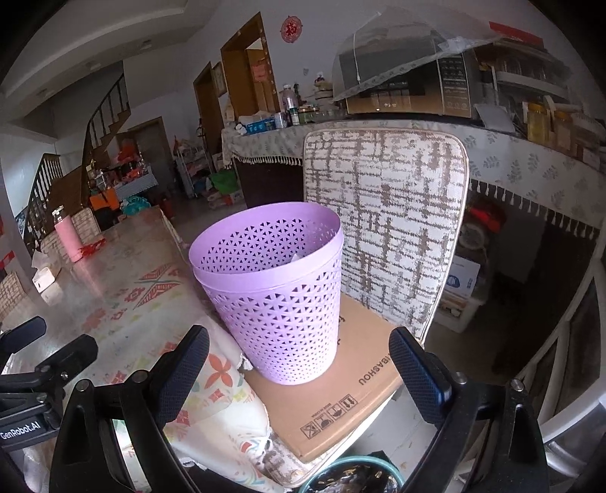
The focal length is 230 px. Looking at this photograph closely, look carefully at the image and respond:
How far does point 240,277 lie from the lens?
22.3cm

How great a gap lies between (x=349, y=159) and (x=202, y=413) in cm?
51.7

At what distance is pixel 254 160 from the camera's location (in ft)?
4.650

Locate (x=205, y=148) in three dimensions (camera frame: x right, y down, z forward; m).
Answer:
(-1.675, -2.051, 3.604)

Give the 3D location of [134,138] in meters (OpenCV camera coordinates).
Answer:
(-3.432, -2.586, 3.451)

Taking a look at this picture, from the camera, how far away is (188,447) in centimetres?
14.2

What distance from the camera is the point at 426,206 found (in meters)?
0.371

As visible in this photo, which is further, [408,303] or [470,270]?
[470,270]

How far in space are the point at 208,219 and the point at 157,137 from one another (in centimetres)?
294.8

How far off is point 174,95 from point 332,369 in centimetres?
547.5

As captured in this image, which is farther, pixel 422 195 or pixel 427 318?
pixel 427 318

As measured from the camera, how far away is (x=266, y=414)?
1.008ft

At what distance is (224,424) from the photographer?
230 mm

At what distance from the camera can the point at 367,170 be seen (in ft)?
1.448

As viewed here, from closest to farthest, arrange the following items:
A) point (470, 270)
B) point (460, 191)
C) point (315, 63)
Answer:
point (460, 191), point (470, 270), point (315, 63)

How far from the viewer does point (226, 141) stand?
64.17 inches

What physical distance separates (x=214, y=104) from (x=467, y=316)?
407.4cm

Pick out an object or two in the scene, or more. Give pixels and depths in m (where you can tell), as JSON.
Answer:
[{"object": "teal-rimmed bin", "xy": [352, 476]}, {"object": "purple lattice wastebasket", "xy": [276, 288], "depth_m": 0.233}, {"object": "cardboard box", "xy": [341, 394], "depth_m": 0.344}]
